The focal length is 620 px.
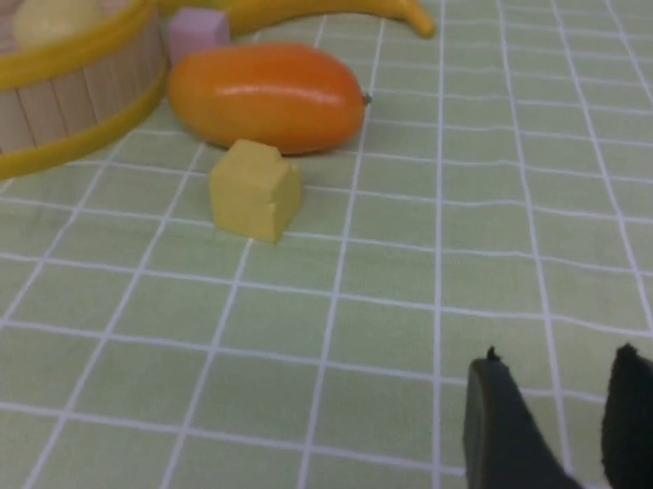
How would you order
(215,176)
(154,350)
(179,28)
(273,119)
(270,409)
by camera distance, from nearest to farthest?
1. (270,409)
2. (154,350)
3. (215,176)
4. (273,119)
5. (179,28)

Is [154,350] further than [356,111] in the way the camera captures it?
No

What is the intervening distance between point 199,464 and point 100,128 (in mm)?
224

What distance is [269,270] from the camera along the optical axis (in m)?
0.297

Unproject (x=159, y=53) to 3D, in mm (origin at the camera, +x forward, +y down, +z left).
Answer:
(404, -125, 109)

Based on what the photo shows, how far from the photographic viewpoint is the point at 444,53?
46.9 cm

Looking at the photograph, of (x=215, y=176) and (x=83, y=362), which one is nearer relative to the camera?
(x=83, y=362)

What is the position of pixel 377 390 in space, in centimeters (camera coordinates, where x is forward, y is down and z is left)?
(24.8, 5.9, -2.1)

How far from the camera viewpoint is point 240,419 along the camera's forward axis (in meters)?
0.237

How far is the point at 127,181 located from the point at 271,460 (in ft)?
0.628

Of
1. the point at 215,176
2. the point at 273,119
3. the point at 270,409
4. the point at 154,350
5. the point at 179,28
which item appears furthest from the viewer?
the point at 179,28

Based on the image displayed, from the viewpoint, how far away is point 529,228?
32.4 cm

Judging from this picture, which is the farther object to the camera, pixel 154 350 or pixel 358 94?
pixel 358 94

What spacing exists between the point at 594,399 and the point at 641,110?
245 mm

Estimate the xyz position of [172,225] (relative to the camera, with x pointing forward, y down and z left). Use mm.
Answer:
(321, -10, 80)

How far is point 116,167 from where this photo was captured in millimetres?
357

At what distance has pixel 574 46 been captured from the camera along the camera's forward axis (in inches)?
18.90

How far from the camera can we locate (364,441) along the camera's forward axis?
0.231 m

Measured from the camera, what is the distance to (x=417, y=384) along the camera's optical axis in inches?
9.88

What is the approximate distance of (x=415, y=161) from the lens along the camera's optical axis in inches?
14.48

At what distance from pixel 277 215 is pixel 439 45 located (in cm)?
24.9

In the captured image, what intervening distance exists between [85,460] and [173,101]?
0.215 meters

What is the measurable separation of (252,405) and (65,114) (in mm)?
208
